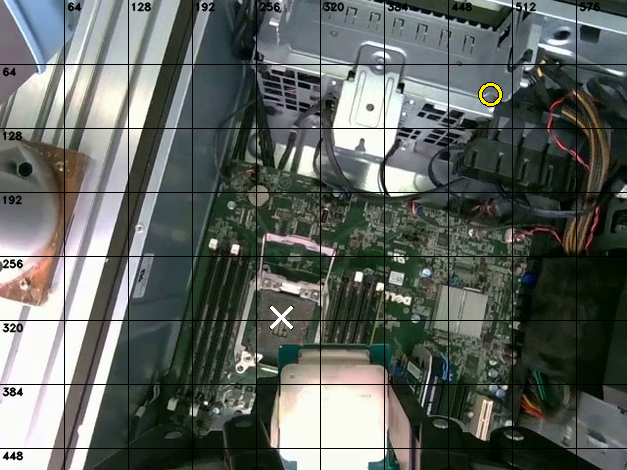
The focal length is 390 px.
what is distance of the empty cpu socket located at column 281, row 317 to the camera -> approx. 14.2 inches
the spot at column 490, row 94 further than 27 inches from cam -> nope
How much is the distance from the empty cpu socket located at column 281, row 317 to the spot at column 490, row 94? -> approx. 10.1 inches
